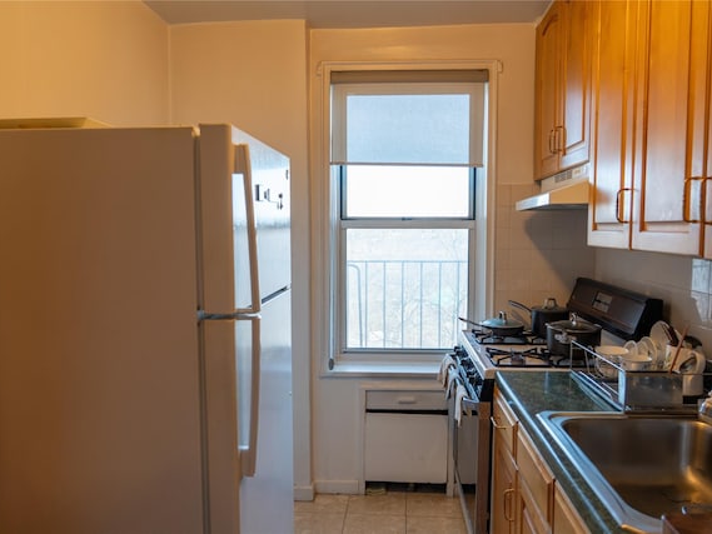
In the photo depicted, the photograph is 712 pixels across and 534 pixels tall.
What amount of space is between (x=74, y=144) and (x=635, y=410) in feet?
5.57

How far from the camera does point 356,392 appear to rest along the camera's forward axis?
2716 mm

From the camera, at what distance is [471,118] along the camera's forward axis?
264 centimetres

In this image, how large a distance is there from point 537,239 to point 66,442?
2.22 metres

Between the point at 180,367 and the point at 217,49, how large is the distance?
1913 mm

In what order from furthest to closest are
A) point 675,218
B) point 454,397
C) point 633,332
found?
point 454,397 → point 633,332 → point 675,218

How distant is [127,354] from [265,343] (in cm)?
39

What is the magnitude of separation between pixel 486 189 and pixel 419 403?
3.99 ft

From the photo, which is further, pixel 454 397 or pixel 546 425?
pixel 454 397

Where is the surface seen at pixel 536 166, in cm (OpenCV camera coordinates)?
(93, -52, 252)

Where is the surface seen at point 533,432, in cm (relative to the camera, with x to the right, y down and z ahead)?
(49, 46, 135)

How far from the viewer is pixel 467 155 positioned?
2660 millimetres

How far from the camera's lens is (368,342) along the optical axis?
2899 millimetres

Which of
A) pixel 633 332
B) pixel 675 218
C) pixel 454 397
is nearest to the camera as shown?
pixel 675 218

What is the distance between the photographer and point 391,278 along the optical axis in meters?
2.87

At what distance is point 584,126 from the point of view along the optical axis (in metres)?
1.85

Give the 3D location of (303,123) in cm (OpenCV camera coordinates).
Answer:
(-27, -74, 256)

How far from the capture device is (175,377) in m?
1.33

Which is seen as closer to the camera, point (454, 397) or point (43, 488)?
point (43, 488)

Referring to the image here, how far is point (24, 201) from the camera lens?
1.32 m

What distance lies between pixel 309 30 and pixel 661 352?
7.28 feet

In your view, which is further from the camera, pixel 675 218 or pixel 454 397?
pixel 454 397

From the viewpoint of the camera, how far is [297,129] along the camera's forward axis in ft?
8.41
